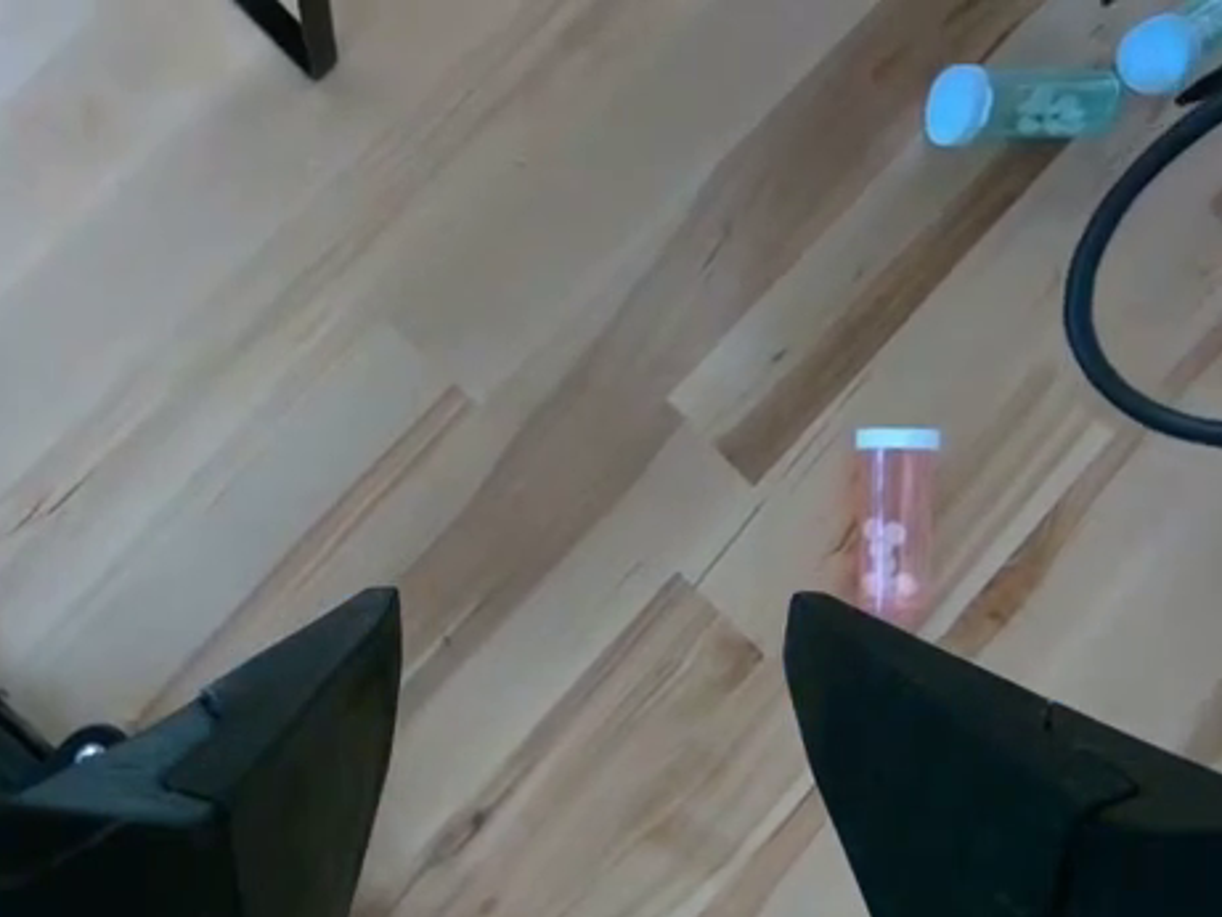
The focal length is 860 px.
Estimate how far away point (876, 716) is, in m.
0.084
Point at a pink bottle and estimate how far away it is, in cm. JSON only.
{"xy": [894, 518], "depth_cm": 29.9}
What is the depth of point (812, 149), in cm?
30.5
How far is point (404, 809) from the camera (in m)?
0.281
